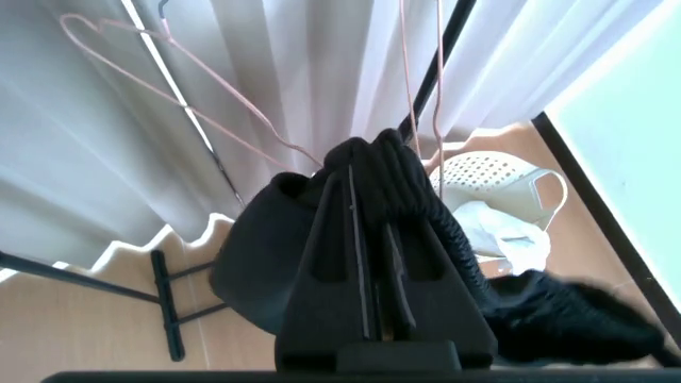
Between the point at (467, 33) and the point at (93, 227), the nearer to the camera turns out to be the point at (467, 33).
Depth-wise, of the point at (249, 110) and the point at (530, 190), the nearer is the point at (249, 110).
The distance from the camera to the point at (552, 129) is 1.61 m.
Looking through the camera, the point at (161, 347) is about 1.22 m away.
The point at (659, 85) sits 1.16 m from the camera.
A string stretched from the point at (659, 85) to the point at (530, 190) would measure 0.54 m.
